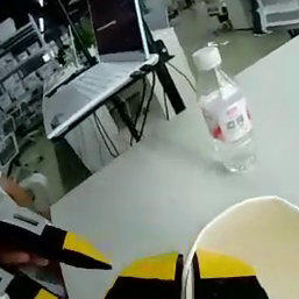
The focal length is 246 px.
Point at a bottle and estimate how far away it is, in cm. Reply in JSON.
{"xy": [225, 121], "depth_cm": 29.0}
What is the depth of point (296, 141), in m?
0.346
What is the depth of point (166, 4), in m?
4.463
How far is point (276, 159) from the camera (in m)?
0.334
